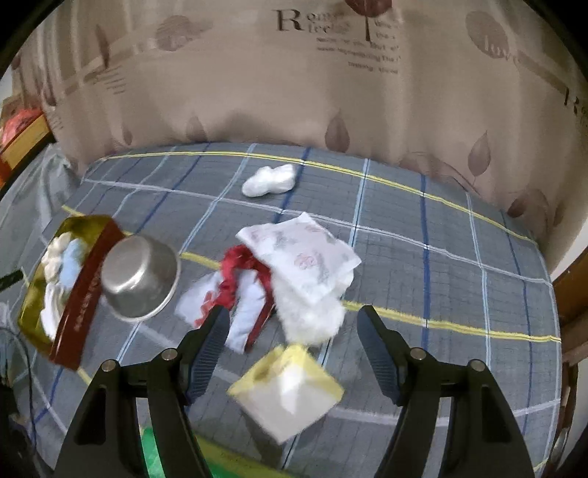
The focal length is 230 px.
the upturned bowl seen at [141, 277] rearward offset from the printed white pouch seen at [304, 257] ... 4 cm
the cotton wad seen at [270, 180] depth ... 31 cm
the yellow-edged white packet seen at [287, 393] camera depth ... 15 cm
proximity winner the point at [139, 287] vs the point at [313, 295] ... the point at [313, 295]
